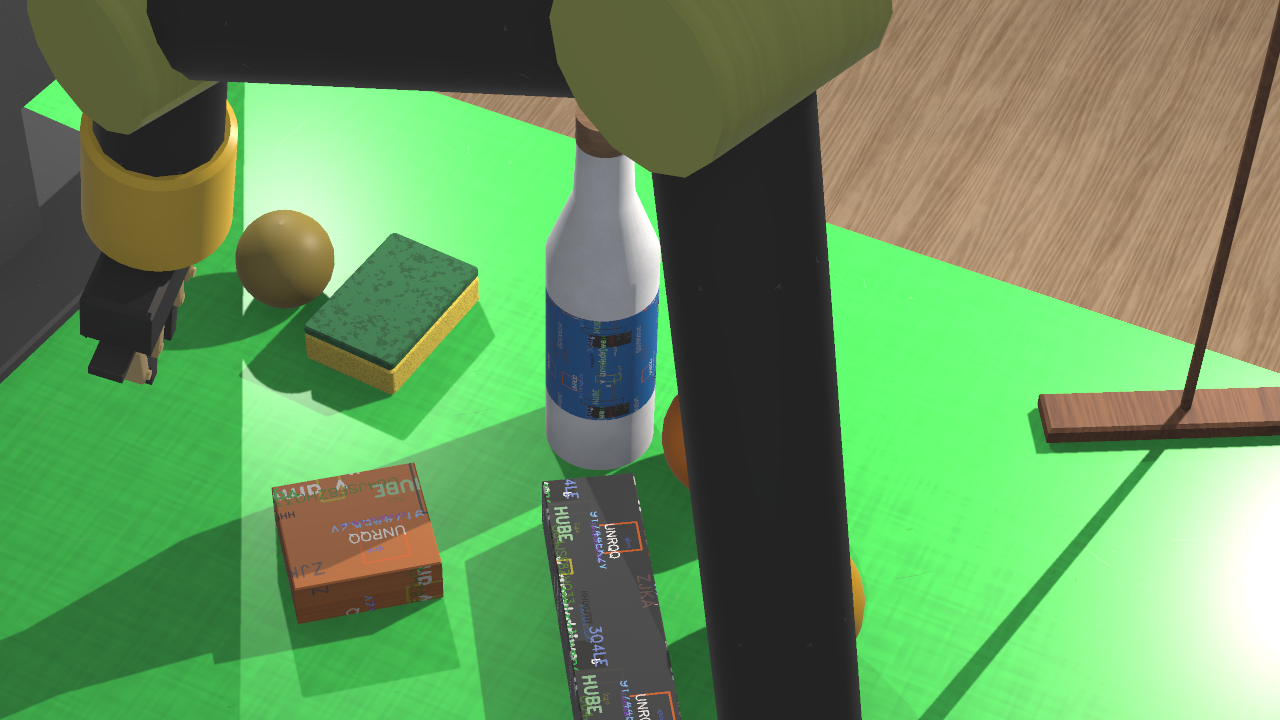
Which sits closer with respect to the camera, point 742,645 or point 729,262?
point 729,262

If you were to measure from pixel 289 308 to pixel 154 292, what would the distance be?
0.450 metres

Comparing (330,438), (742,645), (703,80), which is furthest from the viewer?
(330,438)

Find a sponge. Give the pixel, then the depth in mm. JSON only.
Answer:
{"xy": [392, 313], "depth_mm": 1505}

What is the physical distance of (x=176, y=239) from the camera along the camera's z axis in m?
1.070

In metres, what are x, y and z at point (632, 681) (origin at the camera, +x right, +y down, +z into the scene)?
(-0.004, 0.159, 1.317)

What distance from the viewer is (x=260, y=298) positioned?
4.988 feet

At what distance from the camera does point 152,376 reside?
3.863 feet

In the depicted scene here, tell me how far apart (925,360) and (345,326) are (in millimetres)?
331

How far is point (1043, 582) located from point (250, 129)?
1.896 ft

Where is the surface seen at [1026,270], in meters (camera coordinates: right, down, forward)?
(0.411, -0.095, 2.830)

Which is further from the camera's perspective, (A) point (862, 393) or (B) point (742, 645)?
(A) point (862, 393)

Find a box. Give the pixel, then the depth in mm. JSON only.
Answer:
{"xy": [357, 542], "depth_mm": 1383}

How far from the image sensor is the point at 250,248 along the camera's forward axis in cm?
150.9

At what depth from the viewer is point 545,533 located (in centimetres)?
141.7

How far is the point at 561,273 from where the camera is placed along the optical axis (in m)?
1.368

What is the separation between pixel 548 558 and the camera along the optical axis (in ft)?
4.632

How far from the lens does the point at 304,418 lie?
1483 millimetres

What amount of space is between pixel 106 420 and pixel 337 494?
15.9cm
